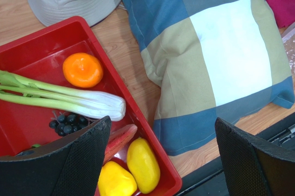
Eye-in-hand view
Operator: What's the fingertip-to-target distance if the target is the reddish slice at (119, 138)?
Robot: That's about 24.6 cm.
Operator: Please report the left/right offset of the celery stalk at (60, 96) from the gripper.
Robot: Close to 22.6 cm to the left.
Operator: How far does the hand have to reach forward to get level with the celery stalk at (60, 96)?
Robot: The celery stalk at (60, 96) is 16.9 cm ahead.
